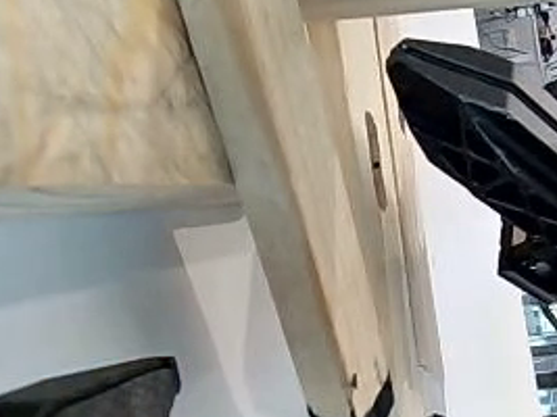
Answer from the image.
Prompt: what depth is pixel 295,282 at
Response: In this image, the depth of pixel 295,282 is roughly 112 millimetres.

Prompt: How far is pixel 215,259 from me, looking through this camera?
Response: In this image, the depth of pixel 215,259 is roughly 149 millimetres.

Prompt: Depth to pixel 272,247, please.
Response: The range from the camera to pixel 272,247 is 112 millimetres.

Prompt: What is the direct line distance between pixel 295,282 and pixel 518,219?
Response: The distance from pixel 295,282 to pixel 518,219 is 105 millimetres.

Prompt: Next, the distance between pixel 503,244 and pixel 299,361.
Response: The straight-line distance between pixel 503,244 and pixel 299,361 is 118 millimetres.

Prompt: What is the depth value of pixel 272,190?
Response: The camera is separated from pixel 272,190 by 109 millimetres.

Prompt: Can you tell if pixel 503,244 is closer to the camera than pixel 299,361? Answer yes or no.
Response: no

